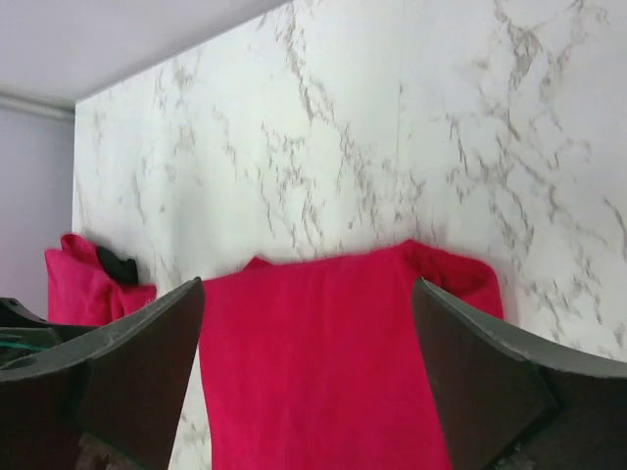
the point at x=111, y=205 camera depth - 21 in
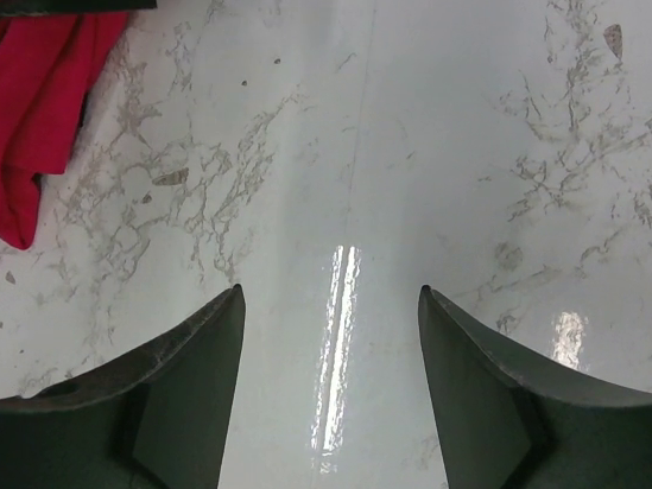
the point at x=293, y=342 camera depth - 10 in
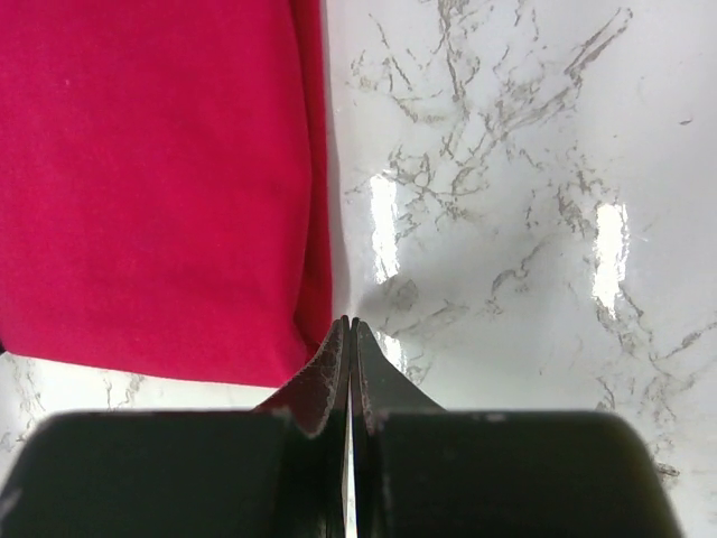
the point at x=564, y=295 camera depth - 5 in
